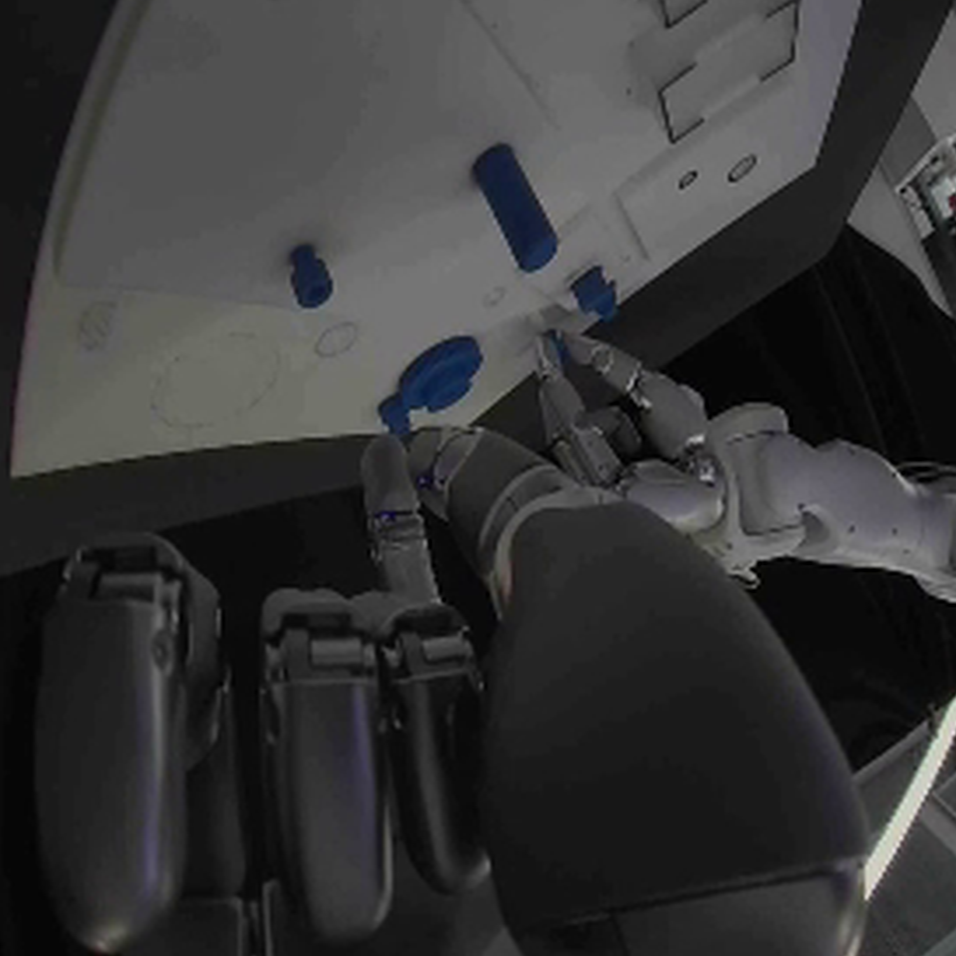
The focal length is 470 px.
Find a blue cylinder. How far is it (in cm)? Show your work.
Location: (516, 211)
Edge pixels: (487, 150), (544, 263)
Size in the image = √((544 − 487)² + (263 − 150)²) = 127 px
Actual size ≈ 4.1 cm
Distance from the camera = focal length × actual size / size in the image = 470 × 4.1 / 127 = 15.2 cm
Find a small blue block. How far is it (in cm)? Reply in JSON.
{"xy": [313, 285], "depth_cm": 13.9}
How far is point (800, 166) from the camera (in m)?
0.285
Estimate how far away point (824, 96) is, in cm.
20.5
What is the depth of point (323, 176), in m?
0.121
